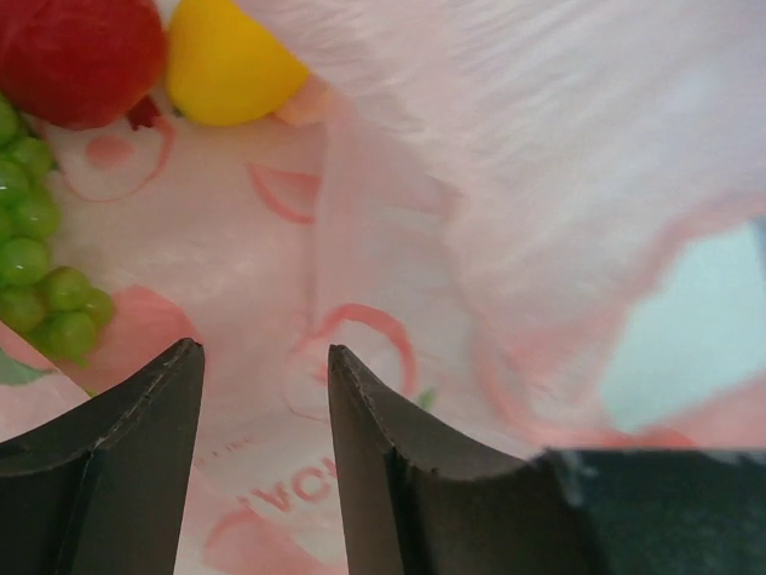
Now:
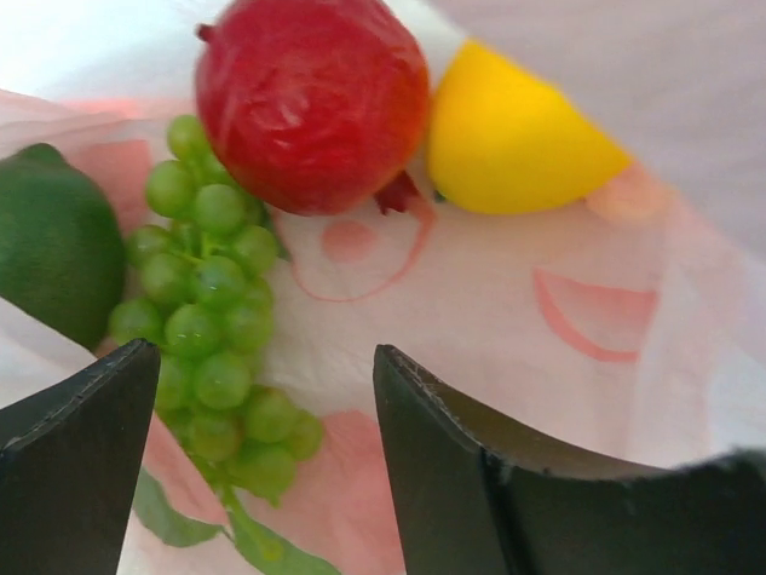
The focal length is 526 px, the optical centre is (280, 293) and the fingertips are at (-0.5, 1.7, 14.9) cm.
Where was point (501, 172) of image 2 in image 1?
[219, 89]
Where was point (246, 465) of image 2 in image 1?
[55, 330]
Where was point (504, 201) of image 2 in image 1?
[223, 112]
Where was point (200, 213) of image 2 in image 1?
out of view
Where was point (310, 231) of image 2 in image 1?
[75, 144]
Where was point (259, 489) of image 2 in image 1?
[69, 349]
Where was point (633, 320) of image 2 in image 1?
[312, 193]
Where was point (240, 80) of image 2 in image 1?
[18, 7]
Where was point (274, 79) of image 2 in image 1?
[48, 9]
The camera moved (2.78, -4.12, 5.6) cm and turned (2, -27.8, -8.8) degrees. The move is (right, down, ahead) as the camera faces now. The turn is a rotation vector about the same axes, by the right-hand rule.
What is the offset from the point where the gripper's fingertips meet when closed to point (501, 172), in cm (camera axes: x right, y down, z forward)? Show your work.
In image 1: (219, 89)
Lens distortion: small
With the camera's turn undone = (219, 89) rotated by (-2, 27.8, 8.8) degrees = (516, 108)
Disparity in y = 108 - 172 = -64 px
Pixels from centre = 108 - 293 = -185 px
Depth = (focal length * move down - pixels from centre * move ahead) / disparity = (526 * (-4.12) - (-185) * 5.6) / (-64) = (-2167.12 - (-1036)) / (-64) = -1131.12 / (-64) = 17.7 cm
Right of the camera = (x - centre x) * depth / focal length = (501 - 280) * 17.7 / 526 = 7.4 cm
Down from the camera = (y - centre y) * depth / focal length = (172 - 293) * 17.7 / 526 = -4.1 cm
From the fingertips = (right, down, depth) - fingertips = (7.4, -4.1, 17.7) - (-0.5, 1.7, 14.9) = (7.9, -5.8, 2.8) cm
Between the fingers? no
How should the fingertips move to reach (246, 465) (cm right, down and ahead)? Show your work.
In image 1: (55, 330)
Lens distortion: small
With the camera's turn undone = (55, 330) rotated by (-2, 27.8, 8.8) degrees = (318, 332)
Disparity in y = 332 - 465 = -133 px
Pixels from centre = 332 - 293 = 39 px
Depth = (focal length * move down - pixels from centre * move ahead) / disparity = (526 * (-4.12) - 39 * 5.6) / (-133) = (-2167.12 - 218.4) / (-133) = -2385.52 / (-133) = 17.9 cm
Right of the camera = (x - centre x) * depth / focal length = (246 - 280) * 17.9 / 526 = -1.2 cm
Down from the camera = (y - centre y) * depth / focal length = (465 - 293) * 17.9 / 526 = 5.9 cm
From the fingertips = (right, down, depth) - fingertips = (-1.2, 5.9, 17.9) - (-0.5, 1.7, 14.9) = (-0.7, 4.2, 3.0) cm
Between the fingers? no
